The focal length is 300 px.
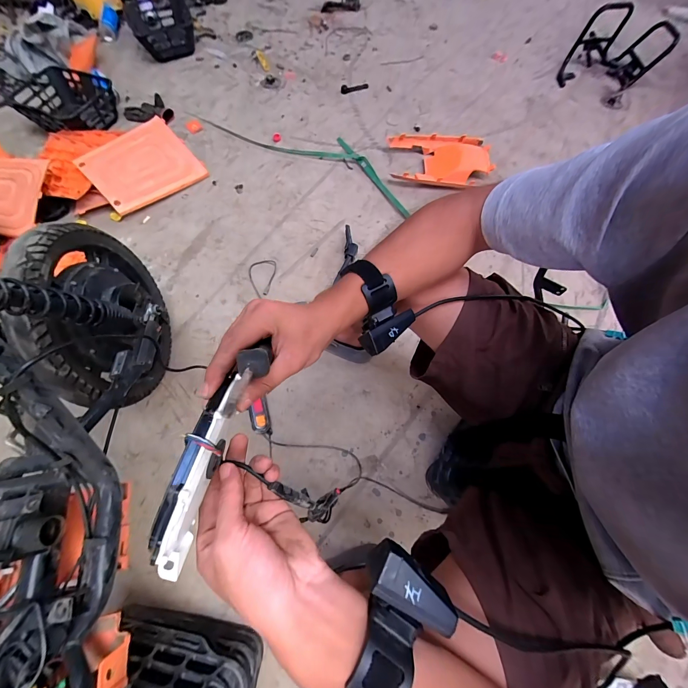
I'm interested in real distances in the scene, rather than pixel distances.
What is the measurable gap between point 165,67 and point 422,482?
1994 millimetres

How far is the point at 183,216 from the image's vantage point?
101.6 cm

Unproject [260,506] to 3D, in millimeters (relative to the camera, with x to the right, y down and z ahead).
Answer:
(-73, 142, 260)

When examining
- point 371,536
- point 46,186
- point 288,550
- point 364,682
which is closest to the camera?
point 364,682

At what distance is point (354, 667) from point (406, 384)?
0.63 m

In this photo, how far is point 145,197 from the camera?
39.58 inches

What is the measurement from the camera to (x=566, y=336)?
41.4 centimetres

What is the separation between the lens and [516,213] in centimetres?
28.6

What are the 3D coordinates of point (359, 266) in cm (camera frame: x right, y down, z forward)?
(1.7, -8.6, 32.8)

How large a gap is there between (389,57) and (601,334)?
1.79 m

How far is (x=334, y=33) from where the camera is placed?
1.61m

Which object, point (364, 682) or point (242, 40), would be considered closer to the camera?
point (364, 682)

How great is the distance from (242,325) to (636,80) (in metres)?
2.06

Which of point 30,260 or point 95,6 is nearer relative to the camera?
point 30,260

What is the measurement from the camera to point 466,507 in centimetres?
42.4

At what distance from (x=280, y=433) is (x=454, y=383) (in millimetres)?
458

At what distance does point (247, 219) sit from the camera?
1.00 meters

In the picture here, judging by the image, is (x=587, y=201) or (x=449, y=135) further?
(x=449, y=135)

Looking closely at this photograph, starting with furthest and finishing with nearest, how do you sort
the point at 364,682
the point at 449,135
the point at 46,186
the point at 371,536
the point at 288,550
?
the point at 449,135, the point at 46,186, the point at 371,536, the point at 288,550, the point at 364,682

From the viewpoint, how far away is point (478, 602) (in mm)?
277

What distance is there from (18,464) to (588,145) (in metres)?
1.93

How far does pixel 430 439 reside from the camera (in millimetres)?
732

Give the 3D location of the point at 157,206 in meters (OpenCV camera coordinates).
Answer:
(-0.640, -0.470, 1.018)
